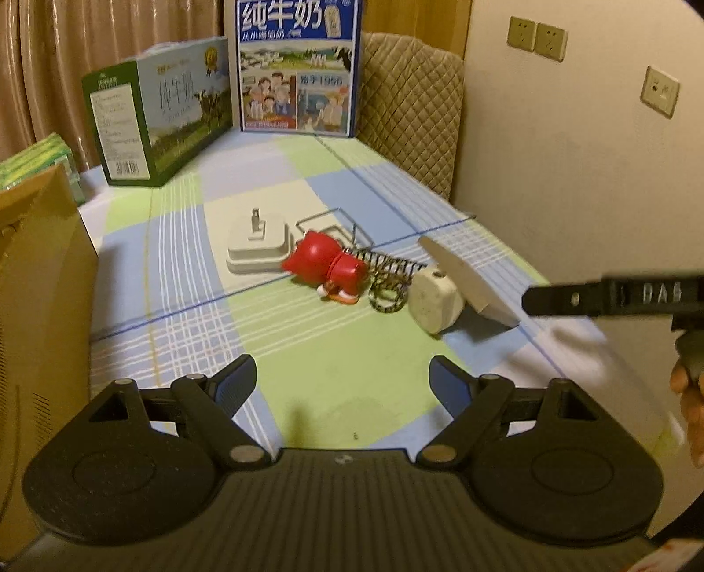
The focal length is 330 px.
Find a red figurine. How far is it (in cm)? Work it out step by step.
Position in the image: (319, 261)
Endpoints: (297, 246), (360, 291)
Span in pixels = √((360 - 297)² + (291 - 246)²) = 77 px
Physical span ≈ 6.8 cm
Depth = focal length · physical span / span in pixels = 330 · 6.8 / 77 = 29.1 cm
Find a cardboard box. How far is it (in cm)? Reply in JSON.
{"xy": [159, 106], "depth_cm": 36.7}
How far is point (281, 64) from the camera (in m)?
0.48
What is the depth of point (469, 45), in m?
0.72
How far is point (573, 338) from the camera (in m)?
0.26
